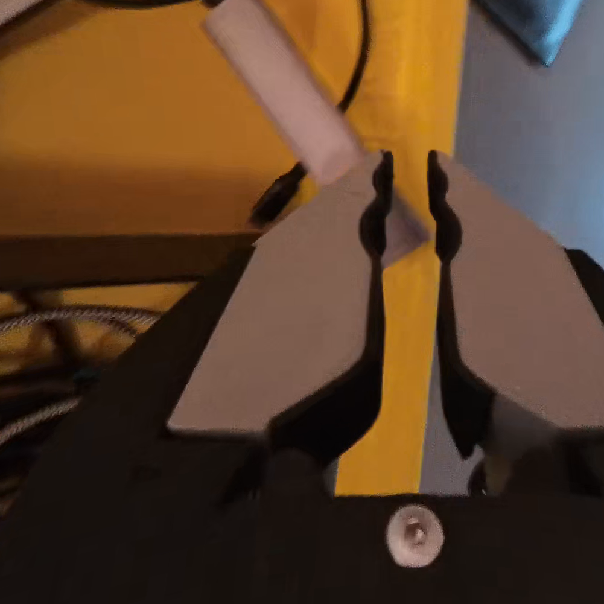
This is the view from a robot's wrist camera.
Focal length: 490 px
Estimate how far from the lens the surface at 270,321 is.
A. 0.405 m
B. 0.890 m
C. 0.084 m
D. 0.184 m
C.
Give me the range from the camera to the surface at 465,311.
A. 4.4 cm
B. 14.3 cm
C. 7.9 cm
C.
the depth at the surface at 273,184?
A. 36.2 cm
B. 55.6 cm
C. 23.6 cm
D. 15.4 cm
C.
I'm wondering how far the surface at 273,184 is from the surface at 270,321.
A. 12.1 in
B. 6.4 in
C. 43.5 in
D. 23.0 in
B.
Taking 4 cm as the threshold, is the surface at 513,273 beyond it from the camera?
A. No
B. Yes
B.
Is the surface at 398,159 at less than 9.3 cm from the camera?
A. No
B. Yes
A.
